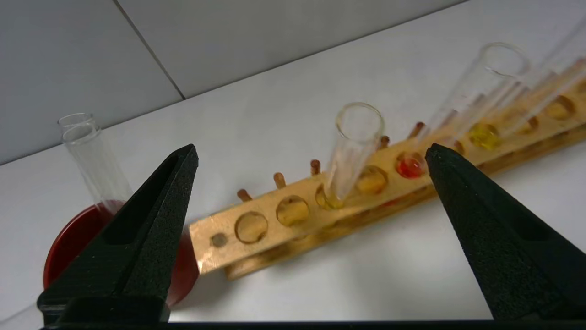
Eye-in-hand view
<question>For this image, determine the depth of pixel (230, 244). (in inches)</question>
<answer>7.7 in.</answer>
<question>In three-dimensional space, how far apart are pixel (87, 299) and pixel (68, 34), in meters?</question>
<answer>0.280 m.</answer>
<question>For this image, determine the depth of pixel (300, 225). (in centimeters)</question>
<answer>19.8 cm.</answer>
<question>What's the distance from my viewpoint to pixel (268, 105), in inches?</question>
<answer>13.7 in.</answer>
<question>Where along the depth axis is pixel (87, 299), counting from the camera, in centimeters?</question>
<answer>6.0 cm.</answer>
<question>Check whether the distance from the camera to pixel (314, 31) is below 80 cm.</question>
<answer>Yes.</answer>
